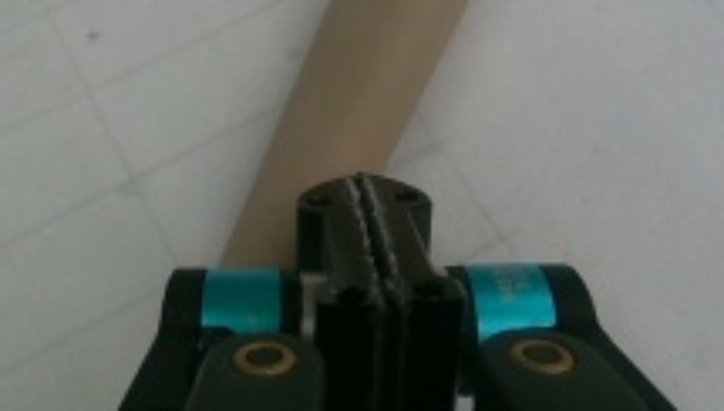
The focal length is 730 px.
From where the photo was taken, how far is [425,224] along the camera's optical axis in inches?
3.60

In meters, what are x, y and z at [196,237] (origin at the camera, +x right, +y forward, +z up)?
(-0.026, 0.113, -0.005)

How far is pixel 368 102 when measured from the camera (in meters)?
0.10

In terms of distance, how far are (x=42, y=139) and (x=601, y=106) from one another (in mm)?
94

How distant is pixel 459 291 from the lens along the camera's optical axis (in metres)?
0.08

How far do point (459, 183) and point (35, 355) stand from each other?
0.235 feet

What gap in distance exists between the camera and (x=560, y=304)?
0.266ft

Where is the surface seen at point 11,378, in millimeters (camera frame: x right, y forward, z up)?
(-52, 104, -26)

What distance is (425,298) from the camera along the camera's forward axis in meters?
0.07

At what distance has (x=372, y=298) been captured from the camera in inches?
2.96

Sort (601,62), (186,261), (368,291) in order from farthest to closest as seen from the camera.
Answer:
(601,62)
(186,261)
(368,291)

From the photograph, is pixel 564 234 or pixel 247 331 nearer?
pixel 247 331

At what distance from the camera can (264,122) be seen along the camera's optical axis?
0.403 ft

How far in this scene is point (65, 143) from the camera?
0.12 m

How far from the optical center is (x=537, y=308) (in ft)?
0.26

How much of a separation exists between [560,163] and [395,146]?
2.8 cm

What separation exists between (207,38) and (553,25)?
0.06 m

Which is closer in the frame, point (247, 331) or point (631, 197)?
point (247, 331)

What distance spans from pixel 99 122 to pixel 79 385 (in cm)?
4.4

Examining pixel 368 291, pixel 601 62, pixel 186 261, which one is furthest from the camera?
pixel 601 62

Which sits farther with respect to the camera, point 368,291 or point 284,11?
point 284,11

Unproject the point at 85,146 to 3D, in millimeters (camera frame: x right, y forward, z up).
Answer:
(-47, 119, 10)
